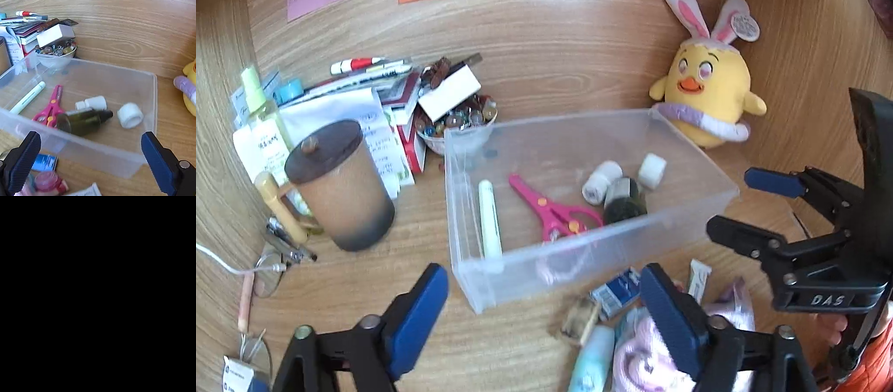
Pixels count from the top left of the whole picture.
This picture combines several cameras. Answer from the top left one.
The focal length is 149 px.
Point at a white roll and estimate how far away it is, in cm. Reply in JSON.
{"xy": [130, 115], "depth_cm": 21.8}
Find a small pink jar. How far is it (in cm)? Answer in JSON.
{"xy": [50, 181], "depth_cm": 15.7}
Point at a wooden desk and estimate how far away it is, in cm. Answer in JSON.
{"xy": [189, 152], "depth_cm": 19.5}
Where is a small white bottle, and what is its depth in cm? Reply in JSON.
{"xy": [93, 103], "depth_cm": 24.9}
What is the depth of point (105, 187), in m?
0.168
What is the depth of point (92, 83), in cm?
29.3
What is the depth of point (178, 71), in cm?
33.3
